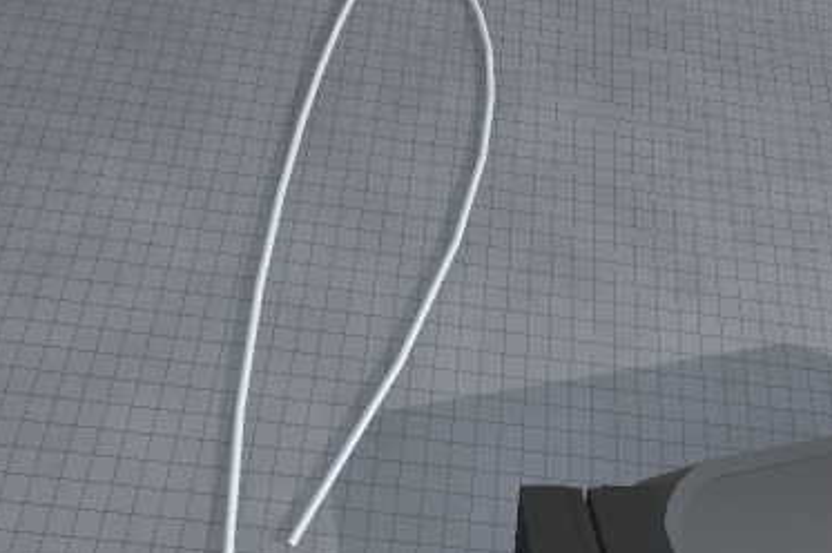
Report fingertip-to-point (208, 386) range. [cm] 25.2
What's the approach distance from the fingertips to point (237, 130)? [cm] 29.1
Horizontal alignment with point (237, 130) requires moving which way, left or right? left
